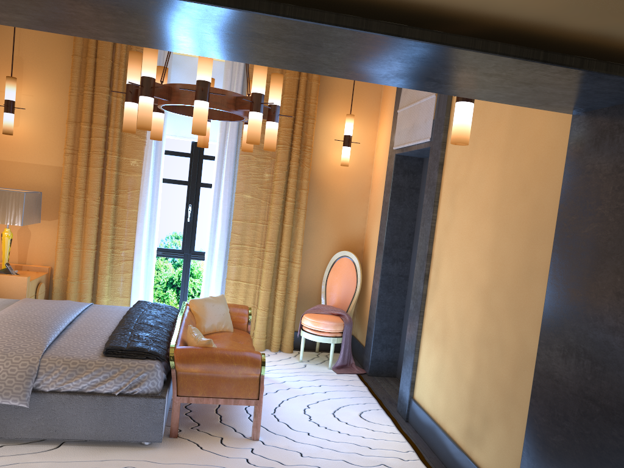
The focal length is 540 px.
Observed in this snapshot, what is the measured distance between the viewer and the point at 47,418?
3.19 m

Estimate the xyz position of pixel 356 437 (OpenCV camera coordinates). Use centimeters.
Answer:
(32, 136, 382)

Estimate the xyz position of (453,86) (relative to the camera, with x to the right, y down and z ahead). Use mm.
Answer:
(528, -593, 2015)

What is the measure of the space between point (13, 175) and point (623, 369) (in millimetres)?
5385

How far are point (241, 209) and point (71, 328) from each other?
2.21 metres

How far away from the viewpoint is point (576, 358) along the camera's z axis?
6.91 feet

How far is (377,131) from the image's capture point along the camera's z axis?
5.88 meters

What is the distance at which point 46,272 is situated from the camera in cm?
534

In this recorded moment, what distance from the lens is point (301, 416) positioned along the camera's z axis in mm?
4080

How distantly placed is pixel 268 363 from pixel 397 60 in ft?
13.1

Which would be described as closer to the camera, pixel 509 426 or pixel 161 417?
pixel 509 426

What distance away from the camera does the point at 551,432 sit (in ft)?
7.25

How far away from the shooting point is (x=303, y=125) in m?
5.59

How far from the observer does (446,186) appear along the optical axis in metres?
4.00

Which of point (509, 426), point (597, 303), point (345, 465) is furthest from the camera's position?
point (345, 465)

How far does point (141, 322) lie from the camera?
3953 mm

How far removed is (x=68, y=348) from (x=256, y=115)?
1.88 metres

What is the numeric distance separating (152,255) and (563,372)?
427 cm

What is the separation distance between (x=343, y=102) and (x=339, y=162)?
642 millimetres

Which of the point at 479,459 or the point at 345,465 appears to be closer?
the point at 479,459

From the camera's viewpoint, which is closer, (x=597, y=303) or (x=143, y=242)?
(x=597, y=303)

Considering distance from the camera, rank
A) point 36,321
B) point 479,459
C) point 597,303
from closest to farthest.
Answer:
point 597,303 < point 479,459 < point 36,321

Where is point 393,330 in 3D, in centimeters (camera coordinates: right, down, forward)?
(79, 83, 528)
